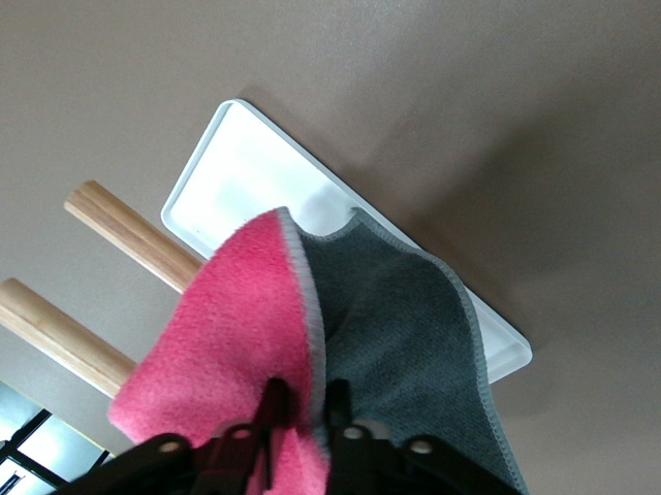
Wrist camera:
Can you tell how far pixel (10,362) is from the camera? 44.2 centimetres
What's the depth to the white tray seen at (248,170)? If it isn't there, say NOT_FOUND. 23.8 centimetres
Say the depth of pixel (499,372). 26.8 centimetres
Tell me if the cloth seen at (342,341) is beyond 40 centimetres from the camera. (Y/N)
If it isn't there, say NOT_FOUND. N
